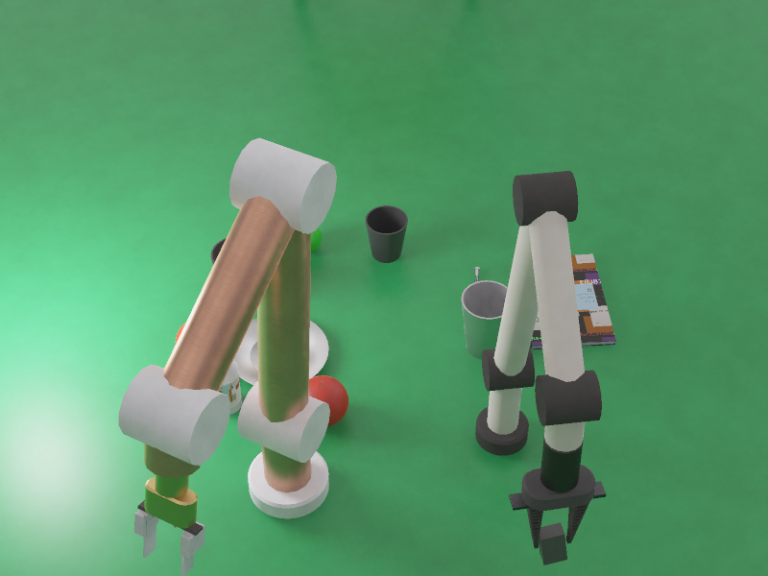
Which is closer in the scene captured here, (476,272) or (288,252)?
(288,252)

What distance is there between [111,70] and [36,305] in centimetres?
66.9

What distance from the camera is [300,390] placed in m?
1.959

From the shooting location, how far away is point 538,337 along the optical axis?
235.6cm

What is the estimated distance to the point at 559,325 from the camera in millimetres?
1698

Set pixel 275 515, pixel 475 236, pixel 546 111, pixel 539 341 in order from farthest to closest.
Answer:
1. pixel 546 111
2. pixel 475 236
3. pixel 539 341
4. pixel 275 515

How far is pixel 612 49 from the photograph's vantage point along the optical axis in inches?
115.73

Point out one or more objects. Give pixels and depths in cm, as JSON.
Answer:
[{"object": "block", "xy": [552, 543], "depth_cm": 187.7}]

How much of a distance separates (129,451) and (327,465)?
31.4 centimetres

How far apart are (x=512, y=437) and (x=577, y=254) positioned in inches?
17.93

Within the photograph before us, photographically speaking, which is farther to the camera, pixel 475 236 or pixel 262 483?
pixel 475 236

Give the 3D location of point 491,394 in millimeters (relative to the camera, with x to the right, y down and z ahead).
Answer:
(163, 162, 2136)

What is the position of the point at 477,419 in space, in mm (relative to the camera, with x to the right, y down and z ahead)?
(147, 206, 2205)

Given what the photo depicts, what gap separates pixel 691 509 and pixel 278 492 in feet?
2.052

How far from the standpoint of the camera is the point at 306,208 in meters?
1.718

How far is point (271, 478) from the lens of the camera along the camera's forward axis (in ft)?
6.864

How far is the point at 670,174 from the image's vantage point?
266.3cm

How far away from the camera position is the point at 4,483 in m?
2.156
